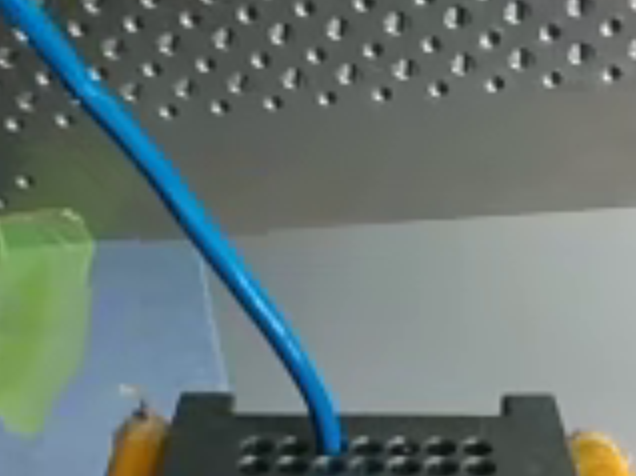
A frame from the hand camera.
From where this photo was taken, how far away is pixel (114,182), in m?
0.479 metres or so.
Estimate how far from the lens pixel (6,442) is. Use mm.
It's roughly 705 millimetres from the lens.
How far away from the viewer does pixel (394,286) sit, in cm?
About 78.1 centimetres.
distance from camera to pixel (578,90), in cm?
Approximately 42.2 centimetres.
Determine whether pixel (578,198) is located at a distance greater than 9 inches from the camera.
yes
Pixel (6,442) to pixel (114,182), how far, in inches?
Somewhere around 11.2 inches.
